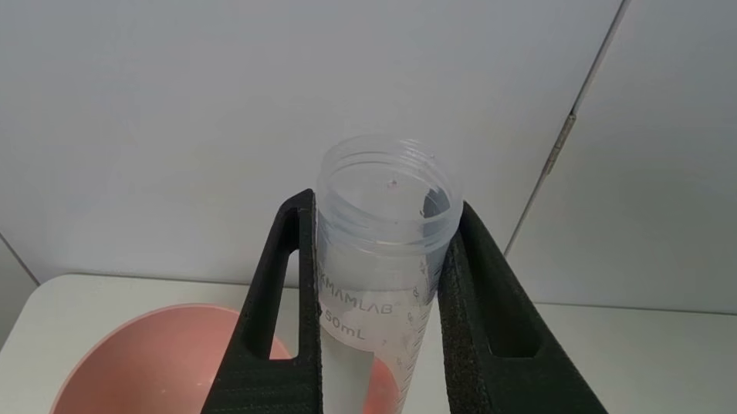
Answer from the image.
<question>How far back from the lens is the tube near <376, 287> (meters)? Digits only.</question>
<answer>0.110</answer>
<question>Looking at this photo, what's the depth of point <664, 201> (meters)? Digits only.</question>
<answer>0.345</answer>
<question>What distance is there between the tube near <376, 287> and point <410, 119> (meters)? Digits only.</question>
<answer>0.197</answer>
<question>How much more depth does point <277, 197> have than point <410, 119> (meters)? Digits only.</question>
<answer>0.049</answer>
<question>Camera-to-point <528, 74> range (meters)? Digits only.</question>
<answer>0.271</answer>
<question>Give me the depth of point <207, 89>. Use meters. Digits only.</question>
<answer>0.275</answer>
<question>Where along the depth axis is point <549, 69>, counting from the camera (meters)? Digits only.</question>
<answer>0.270</answer>
<question>how far away is point <305, 106> from point <277, 197>
Use meters. Digits only.</question>
<answer>0.082</answer>
